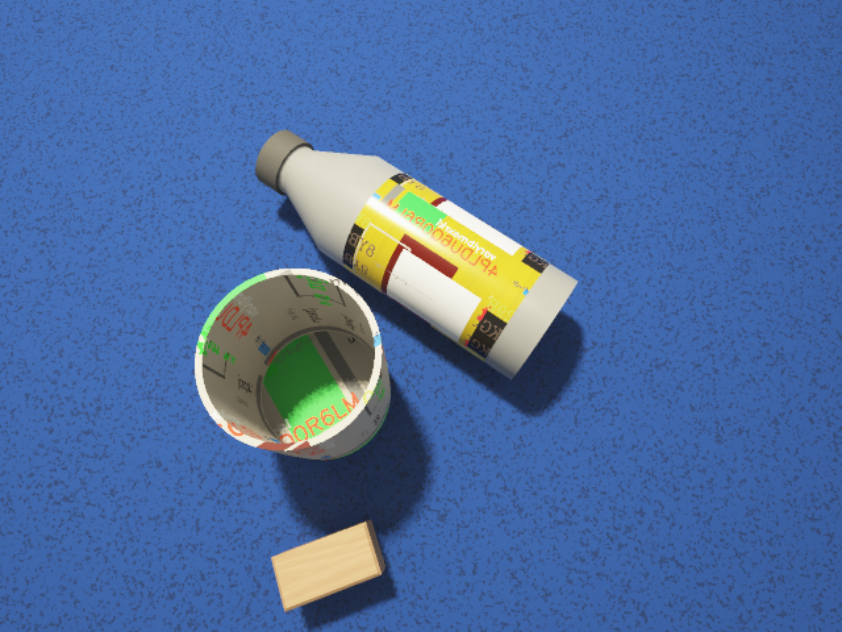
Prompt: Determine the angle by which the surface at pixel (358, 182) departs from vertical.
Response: around 87°

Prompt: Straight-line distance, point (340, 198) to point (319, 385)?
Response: around 9 centimetres

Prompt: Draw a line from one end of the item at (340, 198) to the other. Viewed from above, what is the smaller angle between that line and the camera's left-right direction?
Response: around 35°

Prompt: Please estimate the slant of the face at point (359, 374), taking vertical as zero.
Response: around 90°

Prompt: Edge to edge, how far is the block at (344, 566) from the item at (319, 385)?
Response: around 3 centimetres

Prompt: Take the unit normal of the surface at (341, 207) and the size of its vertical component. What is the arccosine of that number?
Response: around 26°

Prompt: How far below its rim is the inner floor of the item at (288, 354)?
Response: around 7 centimetres

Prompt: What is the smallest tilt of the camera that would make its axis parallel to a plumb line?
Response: around 18°

